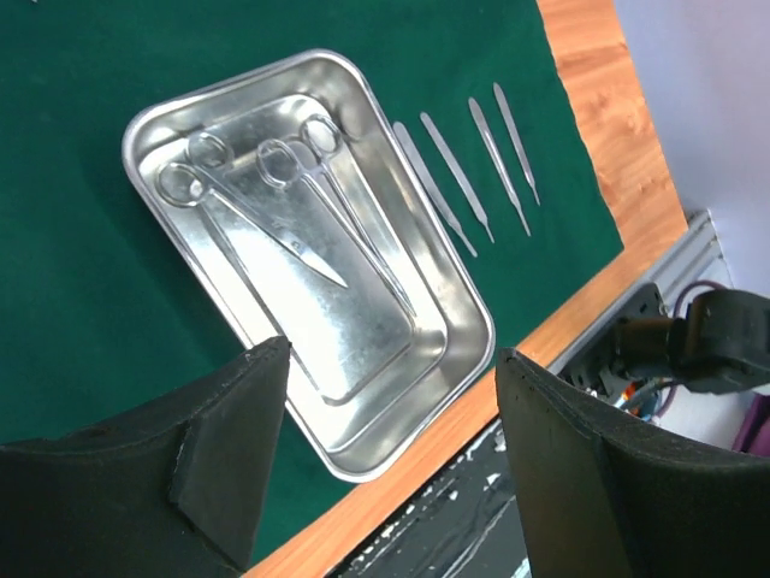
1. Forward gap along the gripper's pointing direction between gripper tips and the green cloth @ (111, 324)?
6.3 centimeters
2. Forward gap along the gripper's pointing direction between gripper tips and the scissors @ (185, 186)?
14.4 centimeters
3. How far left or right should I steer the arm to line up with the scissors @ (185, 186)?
12.6 centimeters left
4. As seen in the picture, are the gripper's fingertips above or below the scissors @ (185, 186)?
Below
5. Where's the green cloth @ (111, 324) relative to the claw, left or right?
Left
